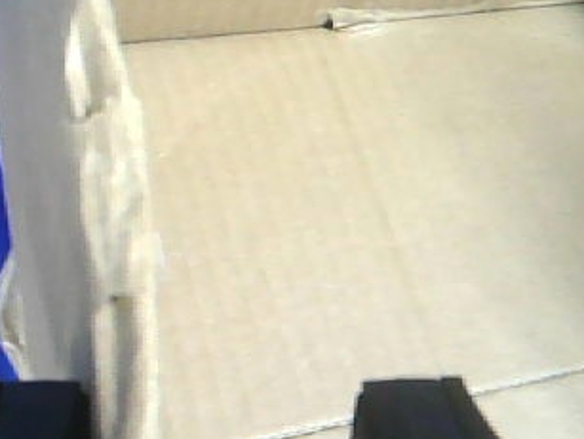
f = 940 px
camera to the open carton at x=427, y=189 distance pls 0.341 meters
camera to pixel x=408, y=381 distance pls 0.104 meters
camera to pixel x=278, y=356 distance pls 0.296 meters
